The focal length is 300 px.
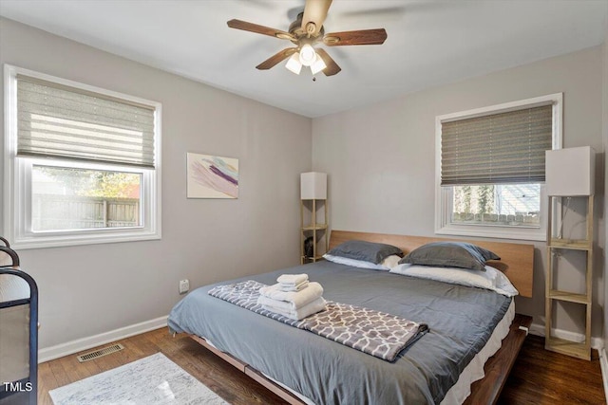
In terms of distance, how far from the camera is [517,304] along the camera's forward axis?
2.92m

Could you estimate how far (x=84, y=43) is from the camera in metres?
2.50

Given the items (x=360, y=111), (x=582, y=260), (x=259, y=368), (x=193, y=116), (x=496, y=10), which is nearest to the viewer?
(x=259, y=368)

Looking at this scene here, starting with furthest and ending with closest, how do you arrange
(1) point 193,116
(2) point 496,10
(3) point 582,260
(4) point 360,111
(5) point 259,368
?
(4) point 360,111 > (1) point 193,116 > (3) point 582,260 > (2) point 496,10 > (5) point 259,368

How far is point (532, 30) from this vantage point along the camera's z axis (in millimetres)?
2307

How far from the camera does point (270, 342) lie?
5.60 feet

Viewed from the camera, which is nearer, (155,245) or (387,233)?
(155,245)

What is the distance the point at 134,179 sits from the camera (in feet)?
9.62

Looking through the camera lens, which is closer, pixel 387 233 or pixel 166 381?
pixel 166 381

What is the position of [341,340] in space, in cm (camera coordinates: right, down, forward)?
(19, 71, 152)

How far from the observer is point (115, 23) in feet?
7.31

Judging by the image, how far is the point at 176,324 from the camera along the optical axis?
246cm

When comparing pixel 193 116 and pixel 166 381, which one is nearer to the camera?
pixel 166 381

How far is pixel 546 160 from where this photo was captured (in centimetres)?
250

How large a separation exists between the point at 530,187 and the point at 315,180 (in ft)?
7.91

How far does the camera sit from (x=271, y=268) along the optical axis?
407 cm

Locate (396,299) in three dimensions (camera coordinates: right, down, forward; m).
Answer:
(0.70, 0.74, 2.25)

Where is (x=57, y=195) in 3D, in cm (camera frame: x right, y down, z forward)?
(-206, -6, 248)

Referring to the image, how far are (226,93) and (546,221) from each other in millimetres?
3600

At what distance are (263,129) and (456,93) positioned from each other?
2.34 m

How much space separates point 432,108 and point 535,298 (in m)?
2.21

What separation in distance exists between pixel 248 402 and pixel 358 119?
3477mm

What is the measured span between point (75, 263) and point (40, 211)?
497 millimetres
